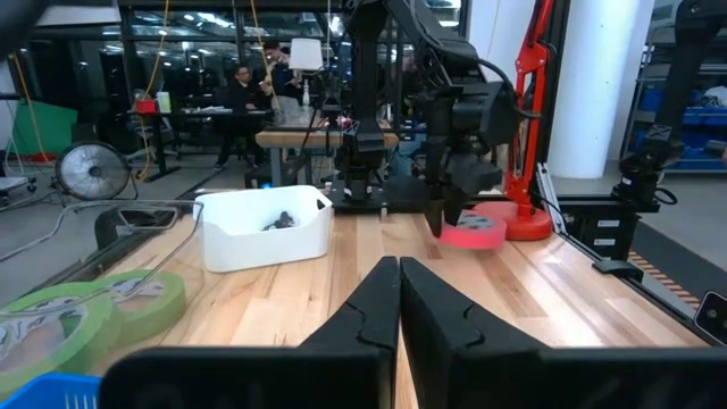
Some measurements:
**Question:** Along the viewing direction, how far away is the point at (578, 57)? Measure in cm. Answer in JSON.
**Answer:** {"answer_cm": 396.9}

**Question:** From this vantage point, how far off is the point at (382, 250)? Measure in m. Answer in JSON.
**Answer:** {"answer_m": 0.595}

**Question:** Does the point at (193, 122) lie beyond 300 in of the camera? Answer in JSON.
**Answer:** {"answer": false}

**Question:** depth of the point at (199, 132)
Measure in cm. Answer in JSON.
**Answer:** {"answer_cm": 442.0}

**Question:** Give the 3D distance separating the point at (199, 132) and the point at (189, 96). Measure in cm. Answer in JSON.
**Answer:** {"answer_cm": 43.3}

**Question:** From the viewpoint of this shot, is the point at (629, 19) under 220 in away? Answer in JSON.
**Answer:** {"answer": true}

